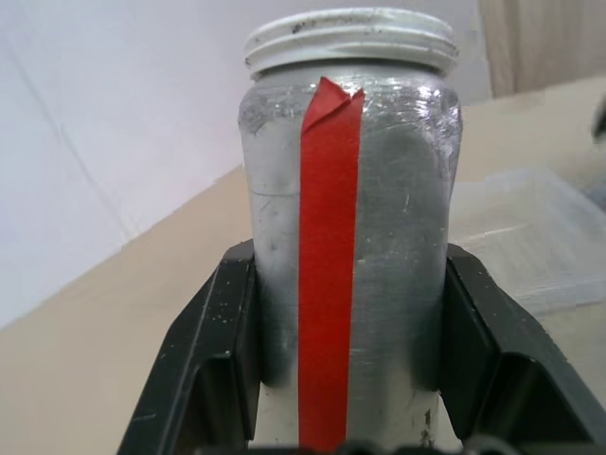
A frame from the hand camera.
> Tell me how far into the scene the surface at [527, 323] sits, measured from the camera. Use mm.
62
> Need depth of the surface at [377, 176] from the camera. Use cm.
6.0
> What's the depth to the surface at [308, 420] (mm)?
69
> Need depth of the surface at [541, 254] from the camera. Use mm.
271
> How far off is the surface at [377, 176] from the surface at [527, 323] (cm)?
3.6
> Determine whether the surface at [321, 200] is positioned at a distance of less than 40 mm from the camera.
Nope.
